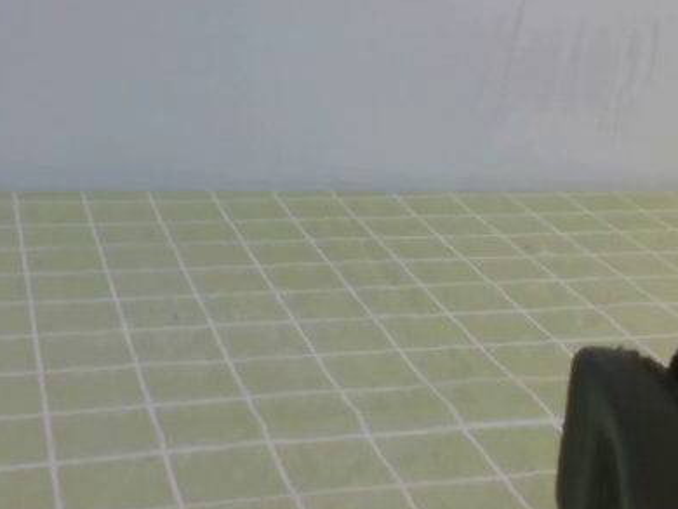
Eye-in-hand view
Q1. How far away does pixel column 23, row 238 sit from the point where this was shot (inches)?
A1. It's about 25.9 in away.

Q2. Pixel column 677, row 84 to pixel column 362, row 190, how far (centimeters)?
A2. Best guess: 25.7 cm.

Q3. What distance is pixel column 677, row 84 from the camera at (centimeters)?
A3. Its depth is about 83.2 cm.

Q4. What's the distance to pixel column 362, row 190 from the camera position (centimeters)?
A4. Estimated at 79.8 cm.

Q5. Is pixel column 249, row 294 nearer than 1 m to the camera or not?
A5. Yes

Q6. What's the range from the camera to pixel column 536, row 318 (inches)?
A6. Roughly 24.1 in.

